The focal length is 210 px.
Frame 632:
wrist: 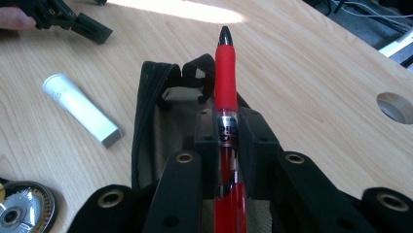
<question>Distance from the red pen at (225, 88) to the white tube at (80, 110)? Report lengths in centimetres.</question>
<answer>14.3 cm or so.</answer>
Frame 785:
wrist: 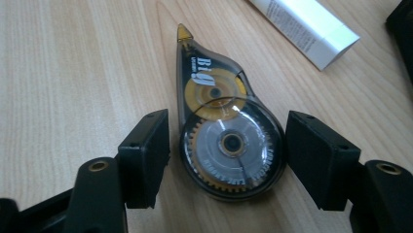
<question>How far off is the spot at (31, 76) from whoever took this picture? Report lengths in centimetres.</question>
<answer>Roughly 12.2 cm.</answer>
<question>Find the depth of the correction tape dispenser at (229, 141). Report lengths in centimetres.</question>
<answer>I'd estimate 8.1 cm.</answer>
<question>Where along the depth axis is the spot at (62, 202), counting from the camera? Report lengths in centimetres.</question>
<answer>6.2 cm from the camera.</answer>
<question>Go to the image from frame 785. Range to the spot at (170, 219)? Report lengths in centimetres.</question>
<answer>Around 9.4 cm.</answer>
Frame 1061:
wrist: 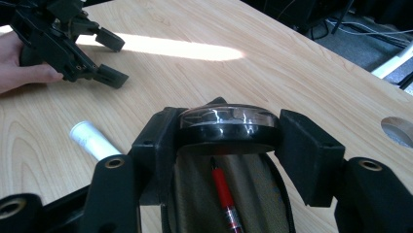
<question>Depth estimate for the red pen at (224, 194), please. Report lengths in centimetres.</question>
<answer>About 20.3 cm from the camera.</answer>
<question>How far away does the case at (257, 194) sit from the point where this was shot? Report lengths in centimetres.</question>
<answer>20.7 cm.</answer>
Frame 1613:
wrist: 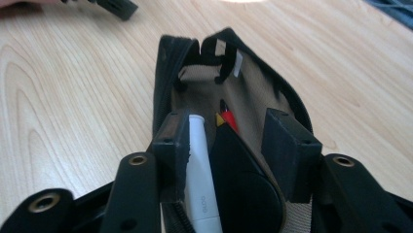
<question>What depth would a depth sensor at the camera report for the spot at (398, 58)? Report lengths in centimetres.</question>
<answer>That's 27.2 cm.</answer>
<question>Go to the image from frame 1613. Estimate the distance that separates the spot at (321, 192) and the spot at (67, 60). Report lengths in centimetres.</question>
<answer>roughly 25.3 cm</answer>
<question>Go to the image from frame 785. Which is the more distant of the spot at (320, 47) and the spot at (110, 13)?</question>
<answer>Probably the spot at (110, 13).</answer>
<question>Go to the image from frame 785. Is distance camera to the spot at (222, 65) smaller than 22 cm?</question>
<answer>Yes</answer>
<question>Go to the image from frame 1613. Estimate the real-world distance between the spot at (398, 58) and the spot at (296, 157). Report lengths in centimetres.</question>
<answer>It's about 30.8 cm.</answer>
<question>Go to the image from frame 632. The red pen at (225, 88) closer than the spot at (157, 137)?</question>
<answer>Yes</answer>
